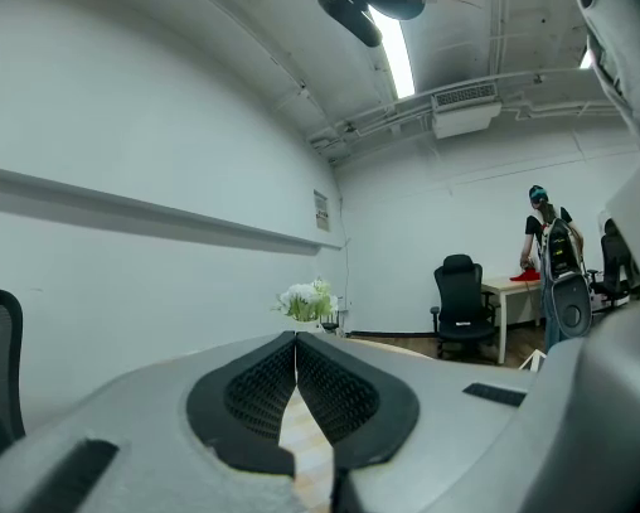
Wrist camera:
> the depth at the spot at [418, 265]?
About 2.65 m
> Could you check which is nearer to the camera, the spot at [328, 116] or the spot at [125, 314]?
The spot at [125, 314]
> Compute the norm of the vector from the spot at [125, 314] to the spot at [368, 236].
About 2.98 m
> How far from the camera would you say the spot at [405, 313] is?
About 2.73 m
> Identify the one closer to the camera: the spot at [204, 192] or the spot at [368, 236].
The spot at [204, 192]
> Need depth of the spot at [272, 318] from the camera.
About 1.74 m
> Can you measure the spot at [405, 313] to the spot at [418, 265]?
About 0.73 m
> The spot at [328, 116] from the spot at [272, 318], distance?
About 2.59 m
